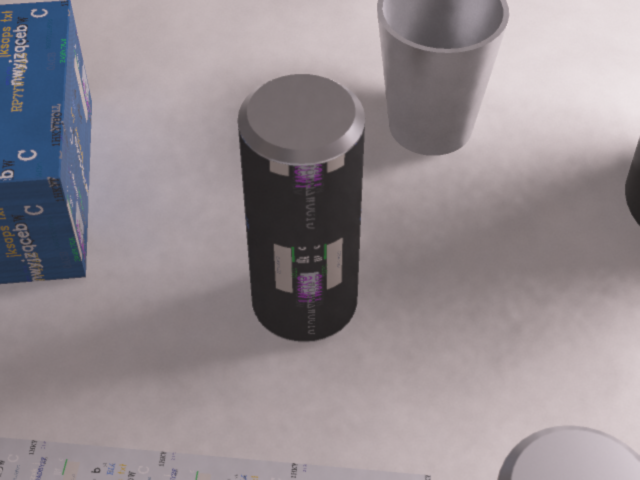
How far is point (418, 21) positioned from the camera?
0.627 meters

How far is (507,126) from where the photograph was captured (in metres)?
0.652

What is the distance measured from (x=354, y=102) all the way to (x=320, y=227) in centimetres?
5.6

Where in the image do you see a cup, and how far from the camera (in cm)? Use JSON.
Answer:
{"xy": [436, 77], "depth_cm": 58.2}

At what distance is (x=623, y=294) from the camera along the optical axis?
57.5 cm

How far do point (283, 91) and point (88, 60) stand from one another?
0.251 m

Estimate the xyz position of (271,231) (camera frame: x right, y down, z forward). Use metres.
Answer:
(-0.021, -0.004, 0.492)

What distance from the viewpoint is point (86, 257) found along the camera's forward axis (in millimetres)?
589

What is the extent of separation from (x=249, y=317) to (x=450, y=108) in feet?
0.510

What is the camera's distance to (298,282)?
51.4cm

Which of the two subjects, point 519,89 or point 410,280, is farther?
point 519,89

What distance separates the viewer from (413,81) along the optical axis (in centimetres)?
59.0

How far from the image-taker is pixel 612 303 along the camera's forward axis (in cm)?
57.1

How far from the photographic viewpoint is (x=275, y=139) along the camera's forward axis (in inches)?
18.01

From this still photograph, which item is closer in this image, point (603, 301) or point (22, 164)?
point (22, 164)

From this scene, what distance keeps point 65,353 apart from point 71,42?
166mm

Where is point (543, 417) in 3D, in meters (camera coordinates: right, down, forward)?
(0.104, 0.083, 0.529)

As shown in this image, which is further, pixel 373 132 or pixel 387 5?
pixel 373 132
